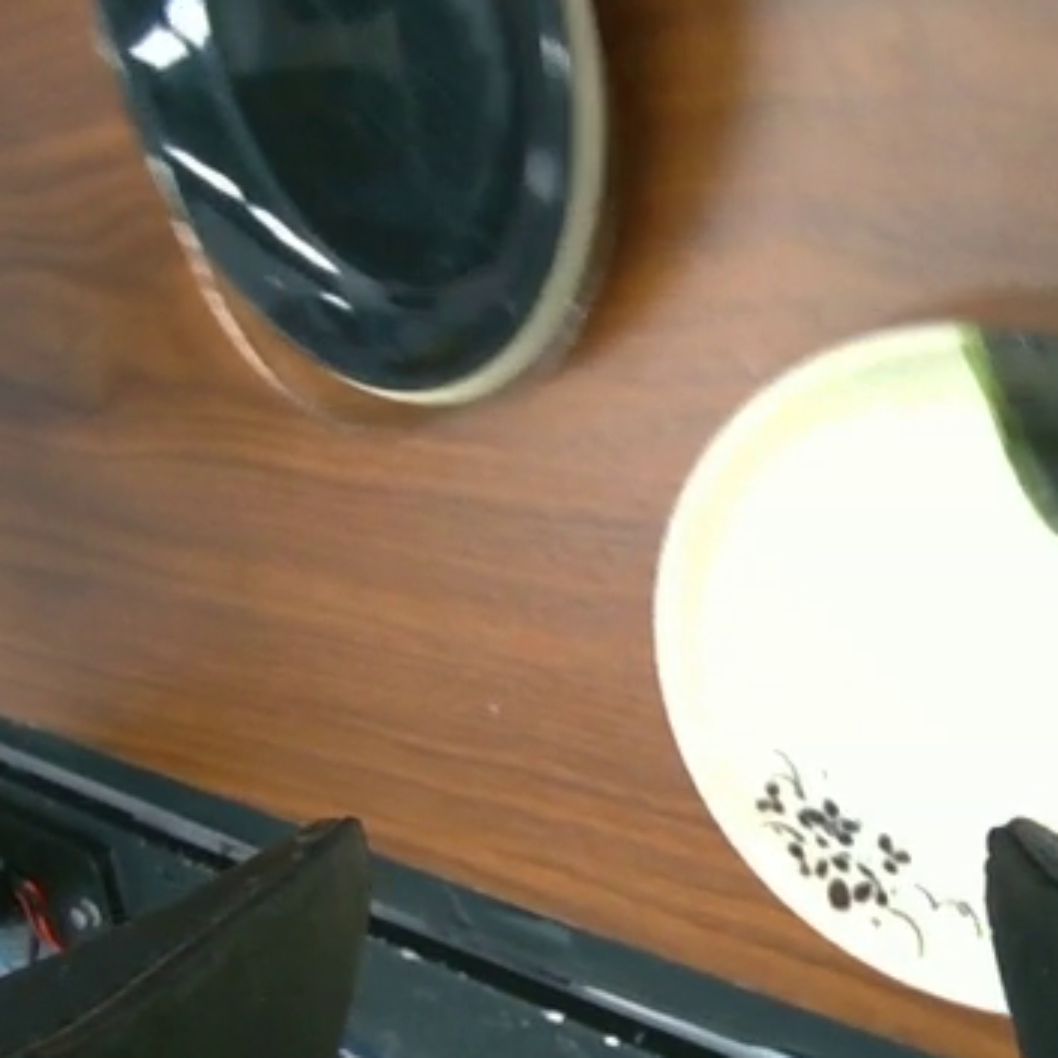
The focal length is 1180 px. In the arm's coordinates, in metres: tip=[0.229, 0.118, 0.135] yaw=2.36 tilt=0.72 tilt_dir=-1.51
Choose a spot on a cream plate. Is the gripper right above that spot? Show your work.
Cream plate: pixel (990, 579)
Going straight down, the gripper lands at: (1003, 578)
Offset right in the image: about -0.003 m
Offset up in the image: about -0.001 m
Image right, in the arm's axes = (cos(yaw), sin(yaw)) = (cos(2.36), sin(2.36)) = (-0.710, 0.704)
Image up, in the arm's axes = (-sin(yaw), cos(yaw)) = (-0.704, -0.710)
Move = offset right * image right + offset up * image up = -0.003 * (-0.710, 0.704) + (-0.001) * (-0.704, -0.710) = (0.003, -0.001) m
New position = tip + move = (0.229, 0.118) + (0.003, -0.001) = (0.232, 0.117) m
Distance to move = sqrt(0.003^2 + (-0.001)^2) = 0.003 m
Lined up (within 0.02 m)? 0.003 < 0.02, so yes
